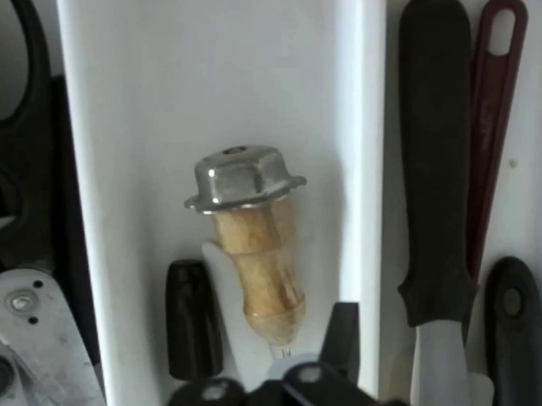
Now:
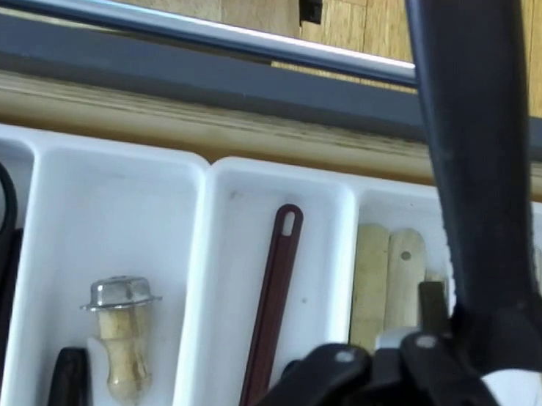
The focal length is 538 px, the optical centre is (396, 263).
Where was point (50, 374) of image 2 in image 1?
[161, 300]
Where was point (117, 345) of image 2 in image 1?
[252, 262]
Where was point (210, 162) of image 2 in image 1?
out of view
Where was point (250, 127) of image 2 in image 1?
out of view
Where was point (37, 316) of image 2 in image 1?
[124, 223]
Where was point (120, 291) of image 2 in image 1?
[244, 178]
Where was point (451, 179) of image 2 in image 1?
moved
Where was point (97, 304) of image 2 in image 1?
[212, 202]
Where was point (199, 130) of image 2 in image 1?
out of view
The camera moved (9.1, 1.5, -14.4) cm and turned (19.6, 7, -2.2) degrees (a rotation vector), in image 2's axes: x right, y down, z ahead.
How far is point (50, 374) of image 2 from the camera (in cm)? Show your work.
In image 1: (161, 300)
Lens distortion: small
Corrected for the turn = (161, 300) rotated by (-19.6, -7, 2.2) degrees = (46, 495)
Shift in y = 495 - 374 = 121 px
Pixels from centre = 495 - 263 = 232 px
Depth = (focal length × move down - pixels from centre × move ahead) / shift = (538 × 1.5 - 232 × (-14.4)) / 121 = (807 - (-3340.8)) / 121 = 4147.8 / 121 = 34.3 cm
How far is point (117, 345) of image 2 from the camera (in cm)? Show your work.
In image 1: (252, 262)
Lens distortion: small
Corrected for the turn = (252, 262) rotated by (-19.6, -7, 2.2) degrees = (163, 450)
Shift in y = 450 - 345 = 105 px
Pixels from centre = 450 - 263 = 187 px
Depth = (focal length × move down - pixels from centre × move ahead) / shift = (538 × 1.5 - 187 × (-14.4)) / 105 = (807 - (-2692.8)) / 105 = 3499.8 / 105 = 33.3 cm
